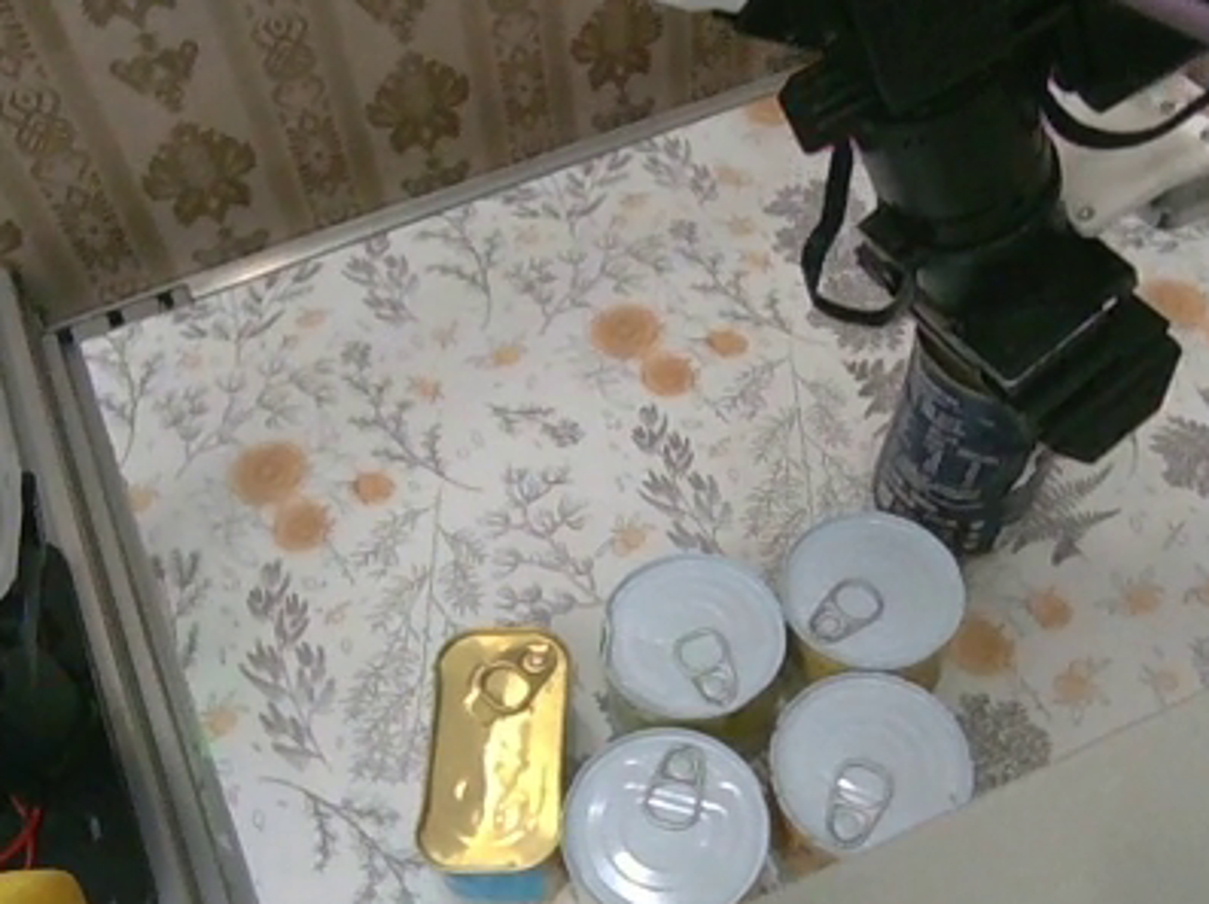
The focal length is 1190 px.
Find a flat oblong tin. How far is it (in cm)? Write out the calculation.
Pixel: (497, 753)
Endpoints: (486, 870), (501, 627)
Span in the image = √((501 − 486)² + (870 − 627)²) = 243 px
Real span ≈ 9.8 cm
Distance from the camera = focal length × real span / span in the image = 1190 × 9.8 / 243 = 48.0 cm
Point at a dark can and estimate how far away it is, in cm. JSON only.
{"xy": [951, 470], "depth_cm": 49.4}
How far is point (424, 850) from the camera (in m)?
0.44
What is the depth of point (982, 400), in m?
0.46
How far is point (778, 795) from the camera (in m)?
0.43
